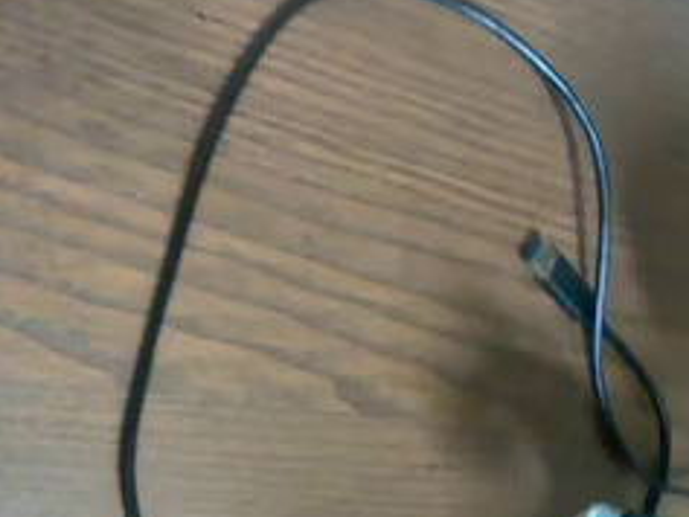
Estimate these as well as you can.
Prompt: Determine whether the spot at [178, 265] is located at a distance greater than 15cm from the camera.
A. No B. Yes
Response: B

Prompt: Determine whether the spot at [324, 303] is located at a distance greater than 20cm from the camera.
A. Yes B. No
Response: A

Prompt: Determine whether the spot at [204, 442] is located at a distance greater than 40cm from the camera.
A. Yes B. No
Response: B

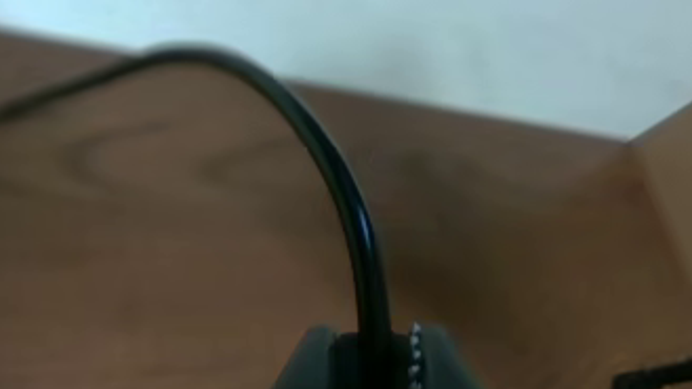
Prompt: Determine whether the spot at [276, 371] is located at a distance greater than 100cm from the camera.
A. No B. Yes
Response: A

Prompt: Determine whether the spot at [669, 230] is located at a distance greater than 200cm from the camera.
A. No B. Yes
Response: A

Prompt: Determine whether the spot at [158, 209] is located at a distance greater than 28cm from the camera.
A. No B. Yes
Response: B

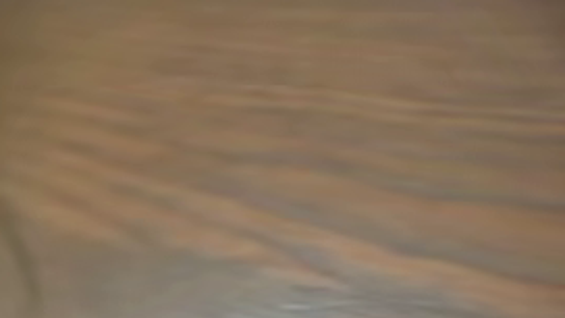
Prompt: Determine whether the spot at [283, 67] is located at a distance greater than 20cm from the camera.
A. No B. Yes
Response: B

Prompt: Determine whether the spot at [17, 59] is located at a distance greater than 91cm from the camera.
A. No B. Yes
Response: A

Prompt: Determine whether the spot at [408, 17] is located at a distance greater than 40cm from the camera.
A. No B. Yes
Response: A

